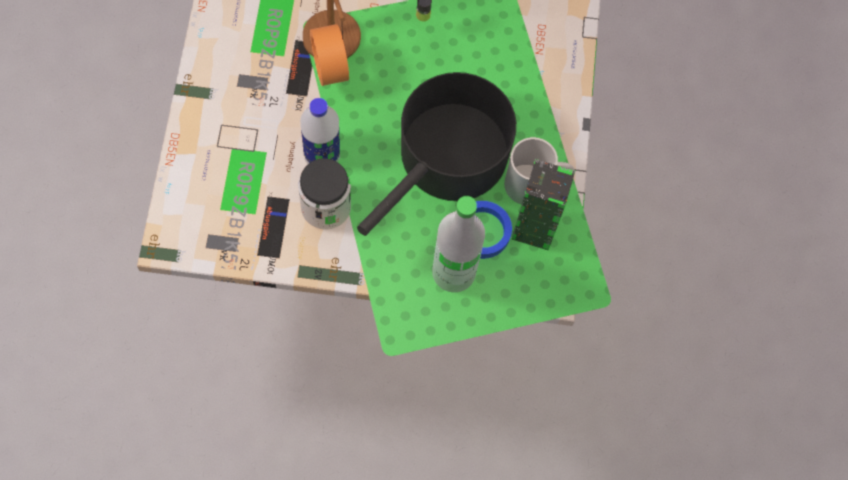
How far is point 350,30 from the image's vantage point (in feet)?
7.846

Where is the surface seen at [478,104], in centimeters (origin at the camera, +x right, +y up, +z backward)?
(9.9, 24.5, -233.7)

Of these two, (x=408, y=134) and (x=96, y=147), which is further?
(x=96, y=147)

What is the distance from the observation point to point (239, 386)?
2.818m

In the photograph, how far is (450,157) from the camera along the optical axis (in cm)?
231.8

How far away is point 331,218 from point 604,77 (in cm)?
115.1

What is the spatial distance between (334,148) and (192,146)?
0.878 feet

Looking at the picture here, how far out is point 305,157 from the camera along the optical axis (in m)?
2.288

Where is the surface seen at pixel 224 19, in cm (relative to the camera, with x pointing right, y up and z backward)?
(-37.2, 41.1, -240.5)

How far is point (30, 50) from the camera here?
121.67 inches

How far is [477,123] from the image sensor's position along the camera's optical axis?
2.345 m

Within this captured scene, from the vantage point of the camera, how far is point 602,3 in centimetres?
320.5

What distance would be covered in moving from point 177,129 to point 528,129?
634mm

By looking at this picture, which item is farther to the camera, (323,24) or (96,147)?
(96,147)

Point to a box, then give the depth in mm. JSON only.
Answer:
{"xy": [543, 204], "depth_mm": 2095}

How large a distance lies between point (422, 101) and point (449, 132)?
0.079 metres

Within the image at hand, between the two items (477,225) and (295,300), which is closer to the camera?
(477,225)

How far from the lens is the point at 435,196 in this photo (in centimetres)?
228.8
